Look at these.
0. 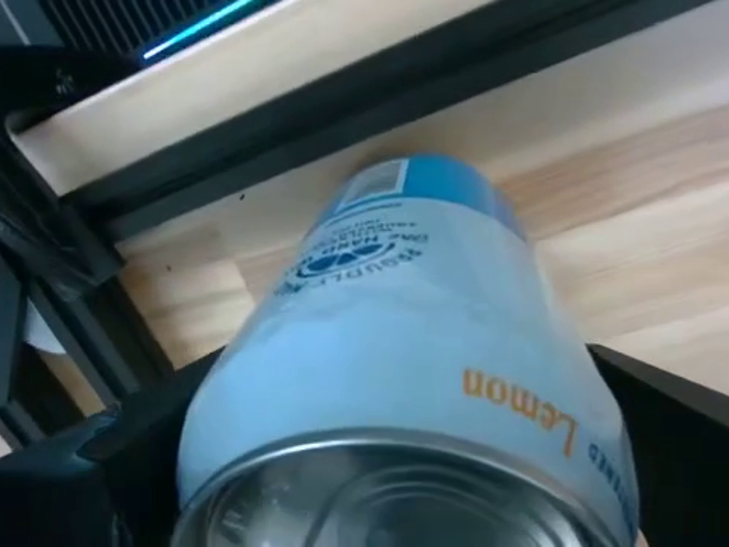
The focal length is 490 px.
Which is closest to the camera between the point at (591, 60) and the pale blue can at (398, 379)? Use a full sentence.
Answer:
Depth-wise, of the point at (591, 60) and the pale blue can at (398, 379), the nearer is the pale blue can at (398, 379).
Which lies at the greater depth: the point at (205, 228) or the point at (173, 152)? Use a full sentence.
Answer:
Measured from the camera, the farther of the point at (205, 228) and the point at (173, 152) is the point at (205, 228).
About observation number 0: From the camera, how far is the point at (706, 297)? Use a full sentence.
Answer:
The point at (706, 297) lies at roughly 6.3 inches from the camera.
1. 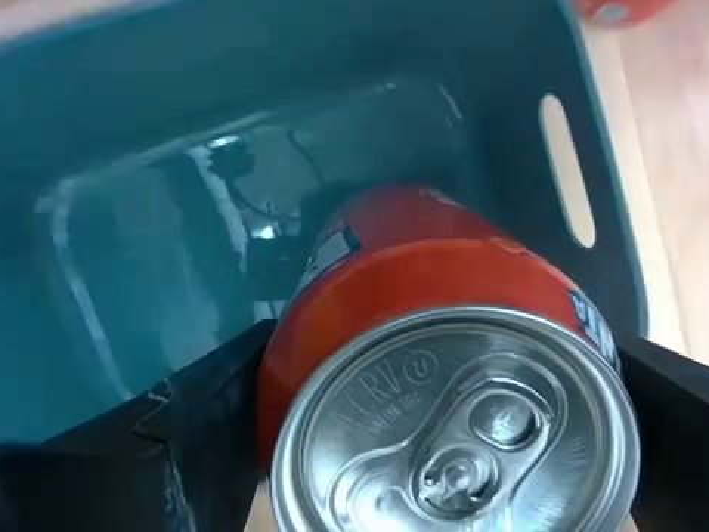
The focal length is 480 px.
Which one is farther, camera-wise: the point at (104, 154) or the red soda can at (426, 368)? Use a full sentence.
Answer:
Checking the point at (104, 154) against the red soda can at (426, 368), the farther from the camera turns out to be the point at (104, 154).
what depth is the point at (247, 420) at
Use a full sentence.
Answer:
Along the camera's viewing axis, the point at (247, 420) is 3.3 inches out.
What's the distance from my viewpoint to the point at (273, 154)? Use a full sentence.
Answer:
The picture puts the point at (273, 154) at a depth of 7.5 inches.
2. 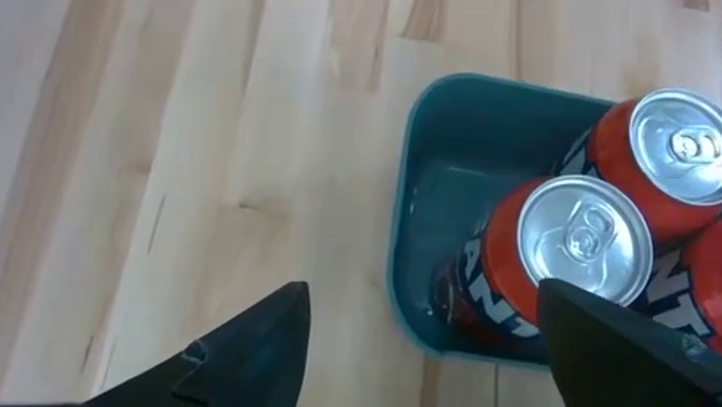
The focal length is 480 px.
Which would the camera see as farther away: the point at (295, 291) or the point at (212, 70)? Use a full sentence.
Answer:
Of the point at (295, 291) and the point at (212, 70), the more remote from the camera is the point at (212, 70).
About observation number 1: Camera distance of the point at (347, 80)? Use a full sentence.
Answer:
The point at (347, 80) appears at a camera distance of 7.4 inches.
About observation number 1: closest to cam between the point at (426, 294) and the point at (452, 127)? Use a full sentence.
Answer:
Looking at the point at (426, 294) and the point at (452, 127), the camera sits closer to the point at (426, 294).
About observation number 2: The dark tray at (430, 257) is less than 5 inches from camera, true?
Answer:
No.
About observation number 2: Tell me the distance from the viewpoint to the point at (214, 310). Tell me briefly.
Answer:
The point at (214, 310) sits 10.9 inches from the camera.
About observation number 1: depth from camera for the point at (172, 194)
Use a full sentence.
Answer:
The point at (172, 194) appears at a camera distance of 7.5 inches.
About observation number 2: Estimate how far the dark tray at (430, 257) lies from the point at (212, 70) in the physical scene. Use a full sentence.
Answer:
The vector from the point at (212, 70) to the dark tray at (430, 257) has a length of 7.4 inches.
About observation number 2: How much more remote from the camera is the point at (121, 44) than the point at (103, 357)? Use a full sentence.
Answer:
The extra depth of the point at (121, 44) over the point at (103, 357) is 2.5 inches.
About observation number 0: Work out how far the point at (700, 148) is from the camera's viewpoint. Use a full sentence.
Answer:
The picture puts the point at (700, 148) at a depth of 5.6 inches.
